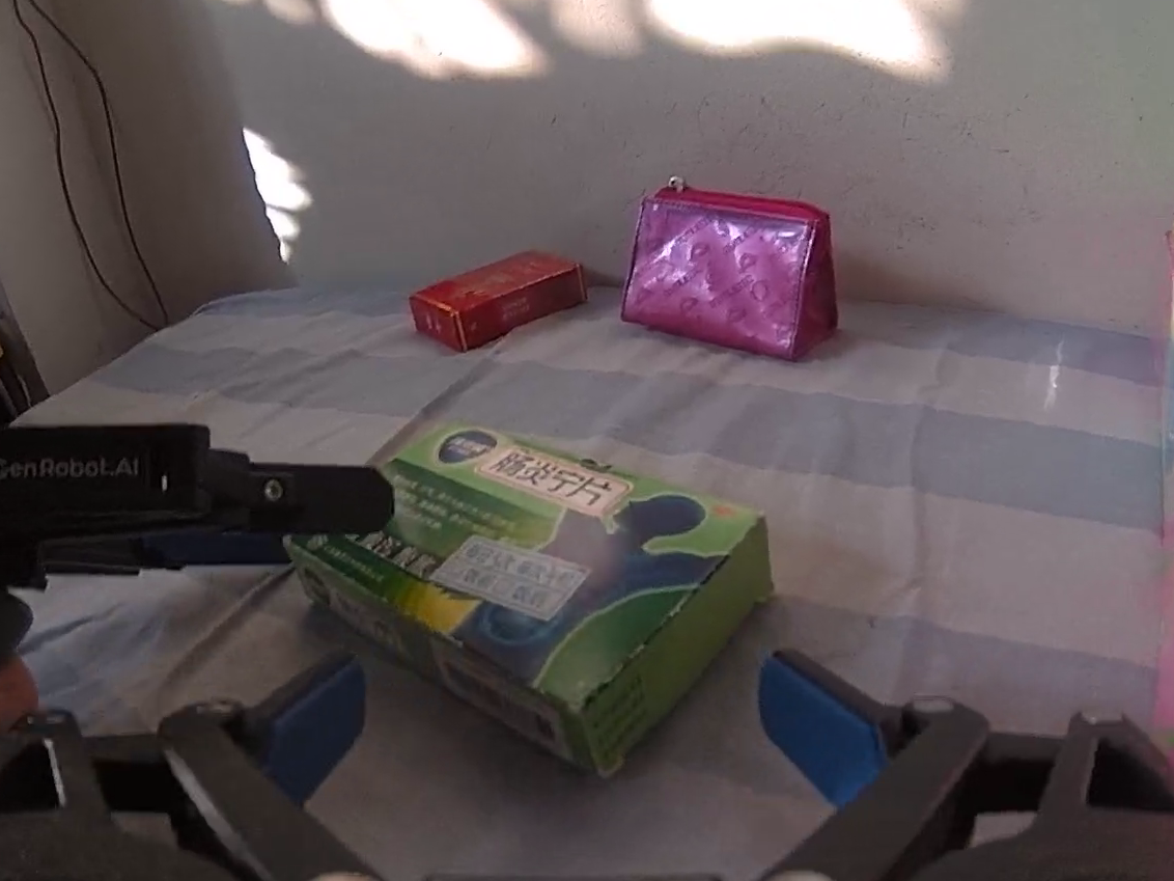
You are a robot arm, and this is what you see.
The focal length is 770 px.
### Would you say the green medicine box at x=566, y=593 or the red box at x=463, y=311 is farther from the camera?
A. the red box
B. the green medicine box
A. the red box

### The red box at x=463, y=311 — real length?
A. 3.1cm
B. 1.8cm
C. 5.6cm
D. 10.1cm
D. 10.1cm

